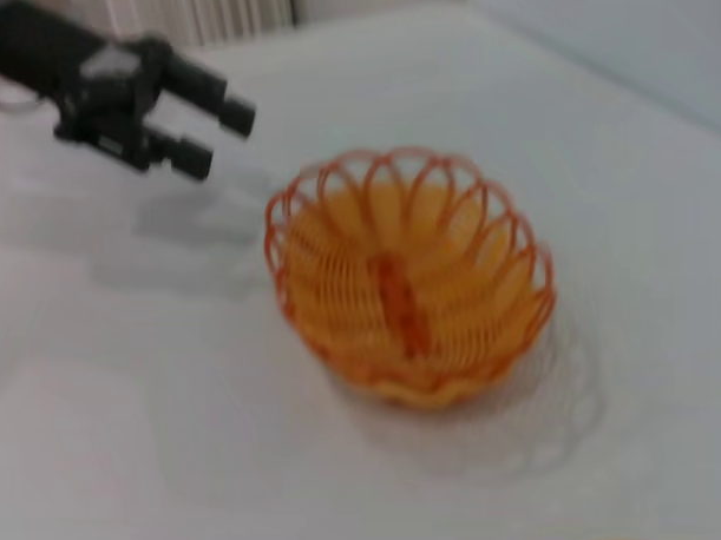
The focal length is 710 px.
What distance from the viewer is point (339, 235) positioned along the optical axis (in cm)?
38.9

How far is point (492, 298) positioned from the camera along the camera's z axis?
0.34 meters

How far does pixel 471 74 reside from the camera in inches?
22.91

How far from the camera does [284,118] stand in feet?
1.77

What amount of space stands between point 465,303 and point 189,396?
13.7 cm

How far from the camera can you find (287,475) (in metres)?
0.28

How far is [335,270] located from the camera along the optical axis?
0.37m

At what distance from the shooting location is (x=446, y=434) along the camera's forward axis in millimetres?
296

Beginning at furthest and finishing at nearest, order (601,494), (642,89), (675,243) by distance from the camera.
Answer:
(642,89)
(675,243)
(601,494)

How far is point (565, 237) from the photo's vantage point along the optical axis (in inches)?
15.72

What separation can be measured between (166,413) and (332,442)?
76 millimetres

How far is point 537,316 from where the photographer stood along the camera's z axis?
29.8cm

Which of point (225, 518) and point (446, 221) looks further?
point (446, 221)

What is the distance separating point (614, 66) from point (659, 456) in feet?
1.21

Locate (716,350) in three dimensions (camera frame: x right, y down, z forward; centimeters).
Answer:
(16.1, 3.7, 32.5)

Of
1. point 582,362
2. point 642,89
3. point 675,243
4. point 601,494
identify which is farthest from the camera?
point 642,89

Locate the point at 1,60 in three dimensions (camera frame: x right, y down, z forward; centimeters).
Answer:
(-17.3, -10.1, 34.9)

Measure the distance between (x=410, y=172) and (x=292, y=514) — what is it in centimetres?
25.5

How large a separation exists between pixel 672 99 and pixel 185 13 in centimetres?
125.6

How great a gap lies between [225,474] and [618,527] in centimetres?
15.0

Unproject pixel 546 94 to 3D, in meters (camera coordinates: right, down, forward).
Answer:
(0.142, -0.133, 0.546)

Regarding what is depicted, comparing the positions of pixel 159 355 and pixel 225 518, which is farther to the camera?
pixel 159 355
